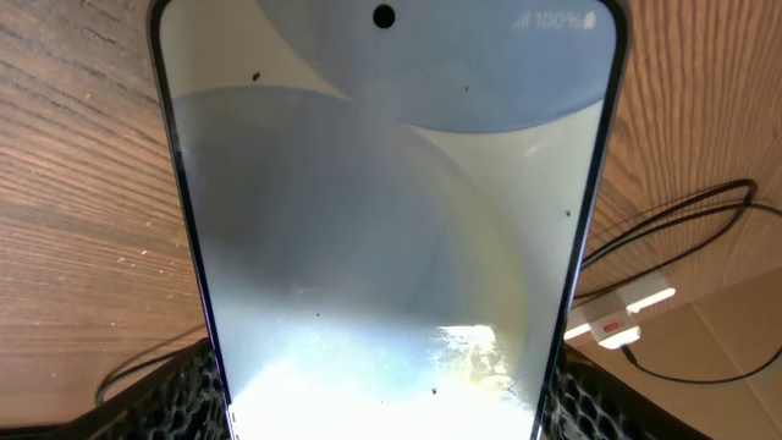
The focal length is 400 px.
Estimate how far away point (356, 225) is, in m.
0.073
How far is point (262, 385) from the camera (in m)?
0.088
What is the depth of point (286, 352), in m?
0.084
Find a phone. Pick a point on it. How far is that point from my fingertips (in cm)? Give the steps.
Where the fingertips would meet: pixel (388, 361), depth: about 9.5 cm
Phone: pixel (389, 127), depth: about 6.7 cm
Ahead = object depth - fingertip depth = 6.7 - 9.5 = -2.8 cm
Right of the fingertips: about 0.0 cm
Down from the fingertips: about -4.9 cm
Total distance = sqrt(ahead^2 + right^2 + down^2) = sqrt((-2.8)^2 + 0.0^2 + (-4.9)^2) = 5.6 cm
